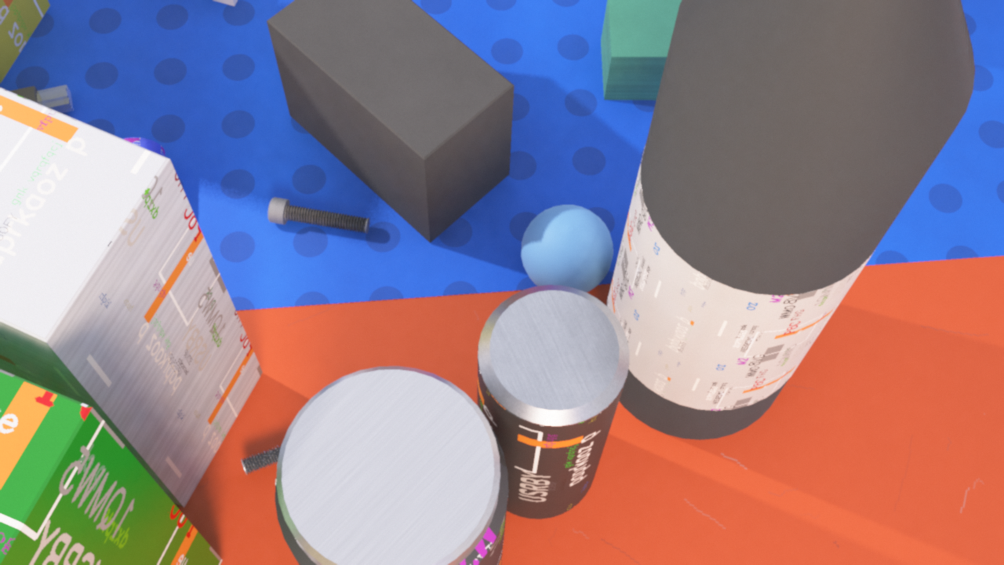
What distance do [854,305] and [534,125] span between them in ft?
0.60

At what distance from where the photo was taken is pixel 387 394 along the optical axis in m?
0.39

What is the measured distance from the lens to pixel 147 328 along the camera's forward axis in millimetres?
415

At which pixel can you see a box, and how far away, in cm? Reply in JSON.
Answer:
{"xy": [397, 103], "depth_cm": 52.2}

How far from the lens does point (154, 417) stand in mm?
452

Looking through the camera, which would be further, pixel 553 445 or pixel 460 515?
pixel 553 445

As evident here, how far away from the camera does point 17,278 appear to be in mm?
361

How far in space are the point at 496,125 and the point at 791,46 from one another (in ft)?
0.80

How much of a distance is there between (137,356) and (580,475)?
0.577 ft

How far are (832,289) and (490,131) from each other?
19.2 cm

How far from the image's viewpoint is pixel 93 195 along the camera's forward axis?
374mm

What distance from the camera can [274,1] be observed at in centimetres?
64.2

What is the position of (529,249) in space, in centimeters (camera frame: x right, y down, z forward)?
(1.3, -1.5, 54.5)

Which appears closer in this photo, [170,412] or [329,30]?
[170,412]

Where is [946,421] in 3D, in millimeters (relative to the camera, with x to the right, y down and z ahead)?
(203, 63, 548)

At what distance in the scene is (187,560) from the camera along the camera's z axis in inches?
18.41

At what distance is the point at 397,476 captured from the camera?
380 millimetres
